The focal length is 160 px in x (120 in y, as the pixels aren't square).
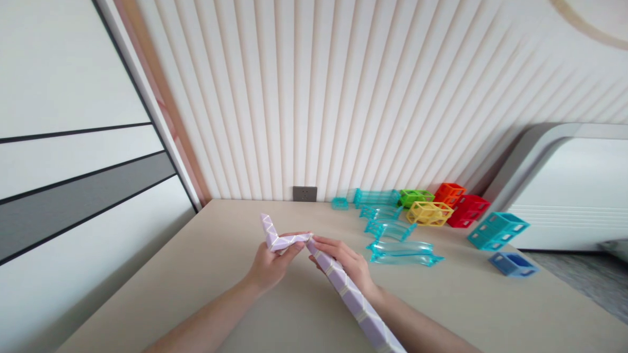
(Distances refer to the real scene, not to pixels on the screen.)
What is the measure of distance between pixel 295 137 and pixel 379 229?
0.413m

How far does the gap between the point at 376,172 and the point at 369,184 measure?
0.067m

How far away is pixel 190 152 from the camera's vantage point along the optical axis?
1.673 ft

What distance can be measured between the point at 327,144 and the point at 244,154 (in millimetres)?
267

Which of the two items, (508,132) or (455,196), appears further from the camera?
(455,196)

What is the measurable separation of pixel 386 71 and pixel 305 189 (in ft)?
1.617

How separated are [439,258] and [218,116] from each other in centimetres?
72.7

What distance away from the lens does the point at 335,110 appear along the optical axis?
422 mm

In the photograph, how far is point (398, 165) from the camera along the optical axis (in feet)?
1.804

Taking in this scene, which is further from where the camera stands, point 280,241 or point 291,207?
point 291,207

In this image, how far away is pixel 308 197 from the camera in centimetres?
62.9

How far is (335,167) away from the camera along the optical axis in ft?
1.805

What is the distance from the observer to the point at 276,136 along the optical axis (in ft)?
1.546

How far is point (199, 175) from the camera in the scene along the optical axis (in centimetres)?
57.4

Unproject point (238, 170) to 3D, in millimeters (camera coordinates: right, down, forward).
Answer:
(-258, -29, 553)

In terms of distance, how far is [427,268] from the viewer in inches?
16.83

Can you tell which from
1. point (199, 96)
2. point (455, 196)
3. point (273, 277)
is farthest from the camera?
point (455, 196)

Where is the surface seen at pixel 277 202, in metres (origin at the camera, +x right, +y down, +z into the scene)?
(-0.140, 0.130, 0.645)

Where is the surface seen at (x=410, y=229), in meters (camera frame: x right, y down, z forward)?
(0.250, 0.183, 0.455)

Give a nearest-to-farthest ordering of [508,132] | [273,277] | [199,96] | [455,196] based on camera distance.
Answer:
[273,277] < [199,96] < [508,132] < [455,196]

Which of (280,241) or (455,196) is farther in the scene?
(455,196)

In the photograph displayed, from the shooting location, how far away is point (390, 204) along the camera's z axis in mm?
642

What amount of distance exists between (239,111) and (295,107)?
15.4cm
